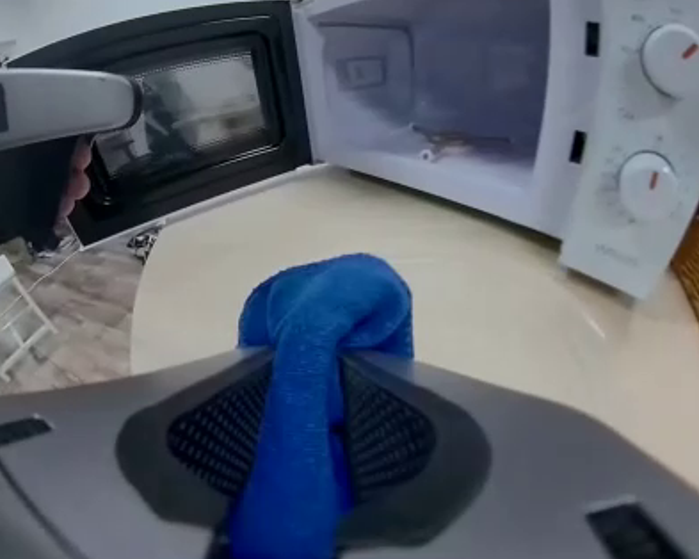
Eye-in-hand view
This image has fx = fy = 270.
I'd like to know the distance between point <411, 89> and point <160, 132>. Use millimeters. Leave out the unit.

465

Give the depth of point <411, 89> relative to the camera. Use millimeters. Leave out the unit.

453

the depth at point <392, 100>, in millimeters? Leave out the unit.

439

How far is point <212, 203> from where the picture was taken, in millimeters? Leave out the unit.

331

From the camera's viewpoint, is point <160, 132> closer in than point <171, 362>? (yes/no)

no

